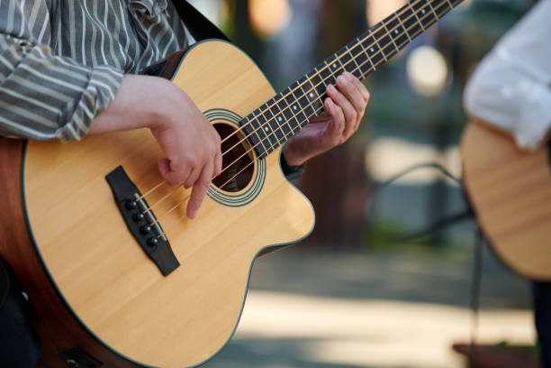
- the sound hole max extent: 0.10 m
